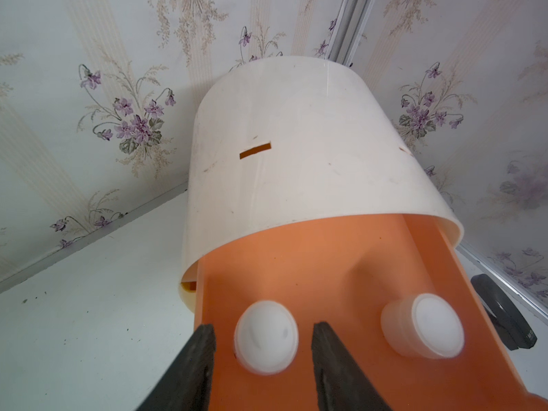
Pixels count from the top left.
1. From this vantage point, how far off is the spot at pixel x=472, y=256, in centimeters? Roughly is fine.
47
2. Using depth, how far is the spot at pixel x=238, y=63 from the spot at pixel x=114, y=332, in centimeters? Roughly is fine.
40
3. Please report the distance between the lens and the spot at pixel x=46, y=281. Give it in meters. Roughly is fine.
0.30
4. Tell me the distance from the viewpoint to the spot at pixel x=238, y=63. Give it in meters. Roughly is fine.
0.37
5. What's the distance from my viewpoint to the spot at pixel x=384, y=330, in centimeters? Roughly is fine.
16
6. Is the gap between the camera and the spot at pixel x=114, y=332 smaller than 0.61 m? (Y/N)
Y
